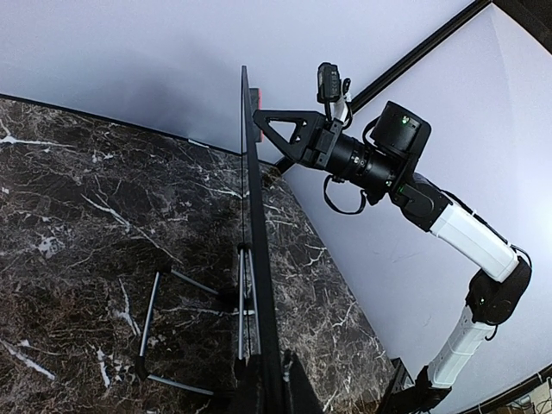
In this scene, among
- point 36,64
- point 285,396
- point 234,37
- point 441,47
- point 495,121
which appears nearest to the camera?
point 285,396

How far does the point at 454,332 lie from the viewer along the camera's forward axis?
17.45 inches

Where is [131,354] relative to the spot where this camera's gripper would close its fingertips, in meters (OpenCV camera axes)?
(-0.147, 0.100, 0.172)

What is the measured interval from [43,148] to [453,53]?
1.025 meters

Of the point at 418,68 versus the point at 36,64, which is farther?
the point at 418,68

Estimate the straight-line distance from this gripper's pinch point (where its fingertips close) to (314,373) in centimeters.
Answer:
43.8

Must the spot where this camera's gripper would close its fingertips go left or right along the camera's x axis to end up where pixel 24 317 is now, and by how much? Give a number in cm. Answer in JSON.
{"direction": "left", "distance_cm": 23.1}

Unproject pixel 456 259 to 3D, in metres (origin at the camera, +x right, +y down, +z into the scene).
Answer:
(0.513, 0.139, 0.687)

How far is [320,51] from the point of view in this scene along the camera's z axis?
614 mm

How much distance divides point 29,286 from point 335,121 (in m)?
0.381

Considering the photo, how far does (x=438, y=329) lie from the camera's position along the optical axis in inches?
27.53

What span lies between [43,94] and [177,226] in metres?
0.322

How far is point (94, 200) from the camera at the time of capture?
345 mm

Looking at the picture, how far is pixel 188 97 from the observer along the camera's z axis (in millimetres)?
555

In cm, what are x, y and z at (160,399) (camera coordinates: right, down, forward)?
(-11.3, 20.2, 25.3)

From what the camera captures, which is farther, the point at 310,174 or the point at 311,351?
the point at 310,174

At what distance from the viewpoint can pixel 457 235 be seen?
0.363 m

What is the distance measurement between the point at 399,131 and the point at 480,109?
56.3cm

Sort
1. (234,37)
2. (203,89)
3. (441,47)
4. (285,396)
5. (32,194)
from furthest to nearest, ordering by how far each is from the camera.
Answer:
(441,47) → (203,89) → (234,37) → (32,194) → (285,396)

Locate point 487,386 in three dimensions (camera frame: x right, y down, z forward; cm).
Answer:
(63.0, 51.3, 57.6)

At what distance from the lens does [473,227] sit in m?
0.356

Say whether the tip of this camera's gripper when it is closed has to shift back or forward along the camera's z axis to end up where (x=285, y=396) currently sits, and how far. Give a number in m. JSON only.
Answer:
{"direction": "back", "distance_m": 0.023}

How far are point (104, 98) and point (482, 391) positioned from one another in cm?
117.0

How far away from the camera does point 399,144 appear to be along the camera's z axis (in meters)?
0.351

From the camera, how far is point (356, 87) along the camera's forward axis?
810 mm

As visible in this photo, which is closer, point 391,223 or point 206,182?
point 206,182

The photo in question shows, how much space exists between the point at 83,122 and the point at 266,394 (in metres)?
0.483
